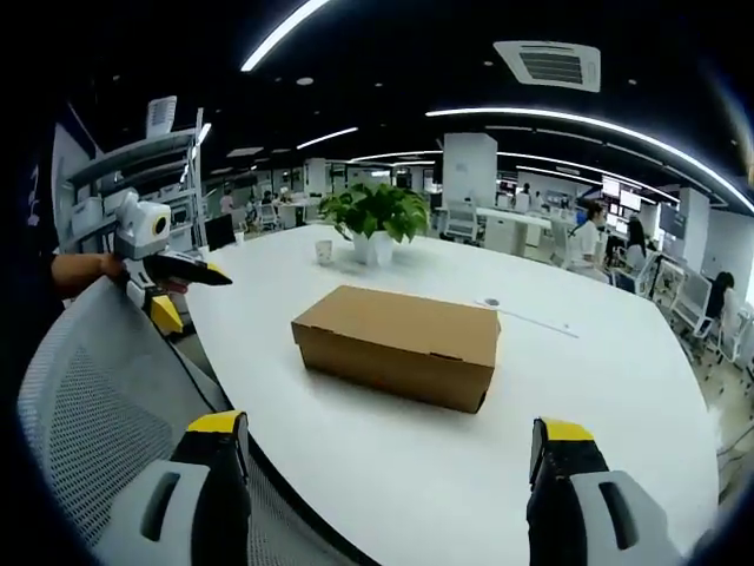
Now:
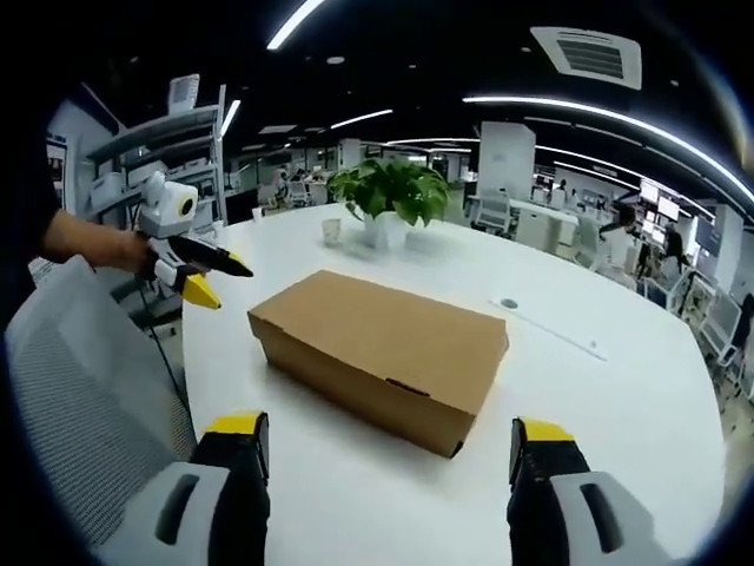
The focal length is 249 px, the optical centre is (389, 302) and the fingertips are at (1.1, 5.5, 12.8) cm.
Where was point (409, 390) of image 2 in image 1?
[446, 358]
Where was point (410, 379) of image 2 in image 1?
[443, 351]
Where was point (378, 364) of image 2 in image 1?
[415, 346]
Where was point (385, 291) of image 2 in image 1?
[402, 298]
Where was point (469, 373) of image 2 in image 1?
[482, 345]
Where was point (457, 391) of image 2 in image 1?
[478, 356]
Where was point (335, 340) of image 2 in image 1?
[376, 333]
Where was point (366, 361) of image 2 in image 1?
[409, 344]
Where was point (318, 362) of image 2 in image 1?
[356, 354]
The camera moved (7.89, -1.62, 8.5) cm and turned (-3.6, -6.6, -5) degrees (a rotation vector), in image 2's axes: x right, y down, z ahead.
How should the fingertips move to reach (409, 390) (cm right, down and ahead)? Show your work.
Same point in image 1: (446, 358)
Lens distortion: small
Without the rotation = (446, 358) rotated by (3.6, 6.6, 5) degrees = (472, 349)
Shift in x = 472 - 409 = 63 px
Pixels from centre = 472 - 389 = 83 px
Depth = (focal length * move right - pixels from centre * move ahead) / shift = (249 * 7.89 - 83 * 8.5) / 63 = (1964.61 - 705.5) / 63 = 1259.11 / 63 = 20.0 cm
Right of the camera: about 1.7 cm
Down from the camera: about 7.5 cm
Offset = (right, down, depth) - fingertips = (1.7, 7.5, 20.0) - (1.1, 5.5, 12.8) = (0.6, 2.0, 7.2) cm
If I closed now, would that point be between the fingertips? no
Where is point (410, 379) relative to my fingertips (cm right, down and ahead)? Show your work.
Same point in image 1: (443, 351)
Lens distortion: small
Without the rotation = (443, 351) rotated by (3.6, 6.6, 5) degrees = (469, 342)
Shift in x = 469 - 410 = 59 px
Pixels from centre = 469 - 389 = 80 px
Depth = (focal length * move right - pixels from centre * move ahead) / shift = (249 * 7.89 - 80 * 8.5) / 59 = (1964.61 - 680) / 59 = 1284.61 / 59 = 21.8 cm
Right of the camera: about 1.9 cm
Down from the camera: about 6.9 cm
Offset = (right, down, depth) - fingertips = (1.9, 6.9, 21.8) - (1.1, 5.5, 12.8) = (0.8, 1.4, 9.0) cm
If I closed now, would that point be between the fingertips? no
